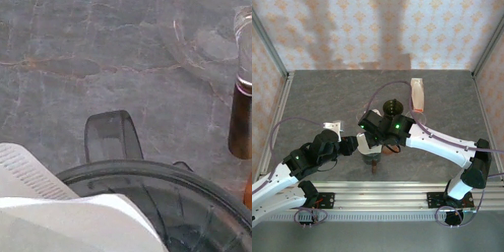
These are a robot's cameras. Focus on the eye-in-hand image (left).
Tell me how far into the scene pixel column 82, row 175 sits, measured from the camera. Measure in m. Answer: The camera is 0.126 m from pixel column 82, row 175.
Tell me how far into the scene pixel column 1, row 18 sits, measured from the camera. Measure in m. Answer: The camera is 0.340 m from pixel column 1, row 18.
Tell me how far into the scene pixel column 158, row 97 sits, measured from the camera. Measure in m. Answer: The camera is 0.301 m from pixel column 158, row 97.
Tell me how far into the scene pixel column 143, row 76 sits, measured from the camera. Measure in m. Answer: The camera is 0.306 m from pixel column 143, row 76.
Tell me how far into the scene pixel column 118, row 211 sits, measured from the camera. Measure in m. Answer: The camera is 0.094 m from pixel column 118, row 211.
Tell me how far into the scene pixel column 188, row 186 sits, measured from the camera. Measure in m. Answer: The camera is 0.120 m from pixel column 188, row 186.
